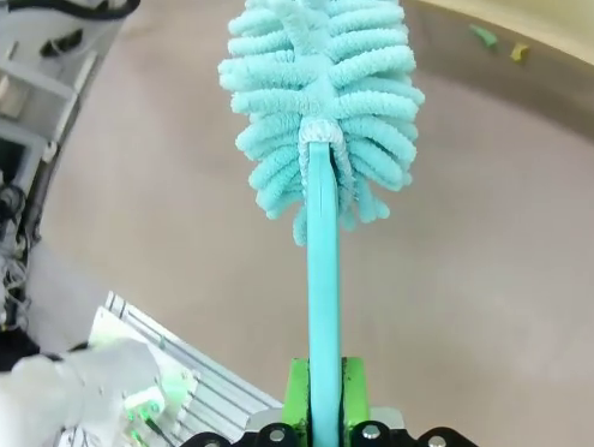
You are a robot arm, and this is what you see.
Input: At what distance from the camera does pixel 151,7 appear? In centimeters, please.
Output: Approximately 67.3 cm
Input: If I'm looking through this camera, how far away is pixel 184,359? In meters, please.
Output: Approximately 0.627 m
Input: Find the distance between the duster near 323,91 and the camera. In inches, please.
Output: Approximately 5.5 in
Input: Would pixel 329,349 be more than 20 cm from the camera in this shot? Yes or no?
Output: No
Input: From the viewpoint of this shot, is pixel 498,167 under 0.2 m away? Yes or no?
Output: No
